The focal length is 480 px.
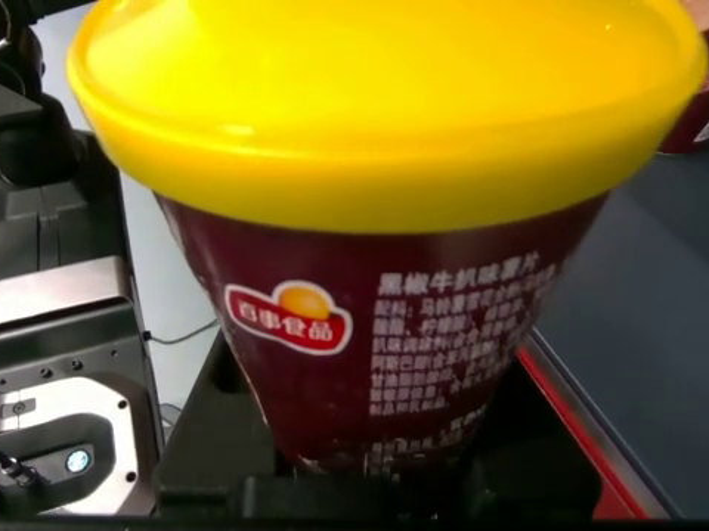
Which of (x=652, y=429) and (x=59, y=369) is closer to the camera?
(x=652, y=429)

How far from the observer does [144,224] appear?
140.0cm

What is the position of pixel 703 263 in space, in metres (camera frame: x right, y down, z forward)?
(0.204, -0.001, 0.302)

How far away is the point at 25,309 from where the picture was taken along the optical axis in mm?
402

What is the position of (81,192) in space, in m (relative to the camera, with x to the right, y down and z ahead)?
(-0.294, -0.079, 0.489)

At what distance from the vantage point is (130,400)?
385 mm

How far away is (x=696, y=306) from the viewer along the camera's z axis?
28.1 centimetres

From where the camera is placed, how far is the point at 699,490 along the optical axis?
22.0cm

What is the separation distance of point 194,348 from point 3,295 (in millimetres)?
774

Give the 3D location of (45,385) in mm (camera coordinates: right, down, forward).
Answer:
(-260, 102, 378)

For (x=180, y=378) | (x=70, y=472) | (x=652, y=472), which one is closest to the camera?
(x=652, y=472)

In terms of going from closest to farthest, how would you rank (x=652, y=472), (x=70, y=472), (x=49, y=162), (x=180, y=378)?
(x=652, y=472)
(x=70, y=472)
(x=49, y=162)
(x=180, y=378)

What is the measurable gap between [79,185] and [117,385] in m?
0.236

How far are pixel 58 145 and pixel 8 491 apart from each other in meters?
0.330

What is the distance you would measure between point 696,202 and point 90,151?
1.854 ft

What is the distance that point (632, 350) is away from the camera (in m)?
0.259

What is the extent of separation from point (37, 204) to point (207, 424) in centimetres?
50.5

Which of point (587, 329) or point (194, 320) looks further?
point (194, 320)

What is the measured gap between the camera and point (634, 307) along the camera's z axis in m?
0.276

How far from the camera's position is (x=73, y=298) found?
16.32 inches

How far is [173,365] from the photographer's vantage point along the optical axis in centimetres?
112.9

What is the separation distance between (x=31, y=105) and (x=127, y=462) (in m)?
0.338

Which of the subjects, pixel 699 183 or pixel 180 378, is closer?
pixel 699 183
